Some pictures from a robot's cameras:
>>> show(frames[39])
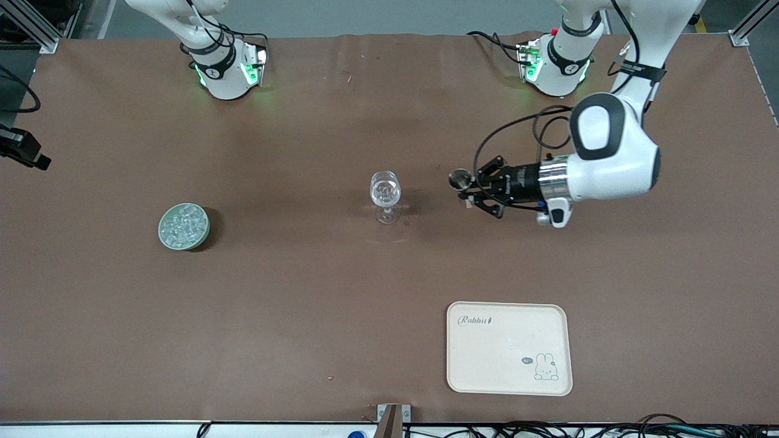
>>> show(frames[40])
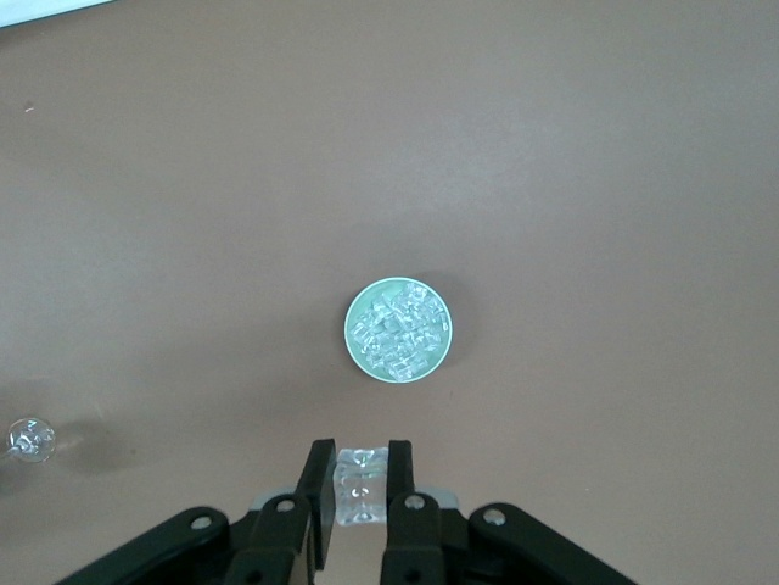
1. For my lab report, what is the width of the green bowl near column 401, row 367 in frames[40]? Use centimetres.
~13 cm.
